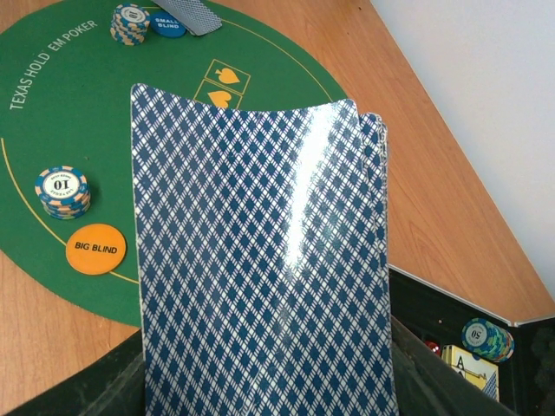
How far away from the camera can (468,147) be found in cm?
59.3

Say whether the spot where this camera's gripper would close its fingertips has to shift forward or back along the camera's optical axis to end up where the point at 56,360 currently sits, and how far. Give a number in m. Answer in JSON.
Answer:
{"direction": "forward", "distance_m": 0.169}

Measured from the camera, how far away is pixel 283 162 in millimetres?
84

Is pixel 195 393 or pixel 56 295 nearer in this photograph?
pixel 195 393

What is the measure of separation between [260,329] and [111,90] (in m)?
0.407

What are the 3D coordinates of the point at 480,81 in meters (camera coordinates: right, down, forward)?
(0.337, -0.208, 0.556)

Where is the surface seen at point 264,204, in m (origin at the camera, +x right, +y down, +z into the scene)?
(-0.003, -0.001, 0.080)

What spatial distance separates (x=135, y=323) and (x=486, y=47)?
2.080 feet

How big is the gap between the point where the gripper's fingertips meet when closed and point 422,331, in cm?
34.1

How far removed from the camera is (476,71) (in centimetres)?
55.9

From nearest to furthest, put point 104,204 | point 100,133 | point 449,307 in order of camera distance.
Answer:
point 104,204 < point 100,133 < point 449,307

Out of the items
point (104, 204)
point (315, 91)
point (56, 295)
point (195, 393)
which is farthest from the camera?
point (315, 91)

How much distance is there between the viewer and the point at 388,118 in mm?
557

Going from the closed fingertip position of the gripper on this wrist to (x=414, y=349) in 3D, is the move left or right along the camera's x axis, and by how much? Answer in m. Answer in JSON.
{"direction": "right", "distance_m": 0.026}

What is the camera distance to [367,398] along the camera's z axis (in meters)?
0.069

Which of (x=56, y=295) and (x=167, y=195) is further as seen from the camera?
(x=56, y=295)

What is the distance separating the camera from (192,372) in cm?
6.7

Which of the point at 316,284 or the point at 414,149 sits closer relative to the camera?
the point at 316,284

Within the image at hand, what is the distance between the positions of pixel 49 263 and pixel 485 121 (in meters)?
0.637

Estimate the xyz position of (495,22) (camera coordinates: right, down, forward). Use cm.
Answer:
(34.0, -28.7, 52.3)

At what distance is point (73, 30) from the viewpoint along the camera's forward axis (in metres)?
0.414

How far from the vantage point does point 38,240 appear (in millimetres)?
298

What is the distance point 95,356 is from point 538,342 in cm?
45.0

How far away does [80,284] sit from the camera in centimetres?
29.3

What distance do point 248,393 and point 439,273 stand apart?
1.437ft

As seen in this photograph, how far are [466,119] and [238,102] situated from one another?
15.96 inches

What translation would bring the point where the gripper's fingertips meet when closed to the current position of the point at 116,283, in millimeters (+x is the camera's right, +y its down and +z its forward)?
(-146, 37, 208)
